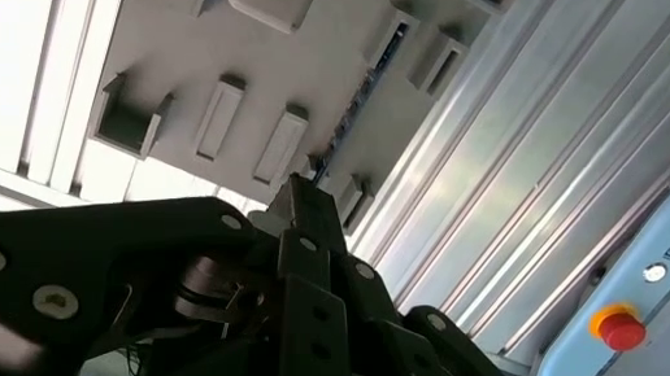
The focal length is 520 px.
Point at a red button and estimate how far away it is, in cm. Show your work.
Position in the image: (622, 331)
Opposite edges: (614, 314), (631, 348)
Size in pixels = √((631 − 614)² + (348 − 314)²) = 38 px
Real size ≈ 2.9 cm
Depth = focal length × real size / size in pixels = 520 × 2.9 / 38 = 39.7 cm
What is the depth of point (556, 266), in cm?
41.6
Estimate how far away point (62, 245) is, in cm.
8.7
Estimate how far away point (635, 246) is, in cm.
36.7
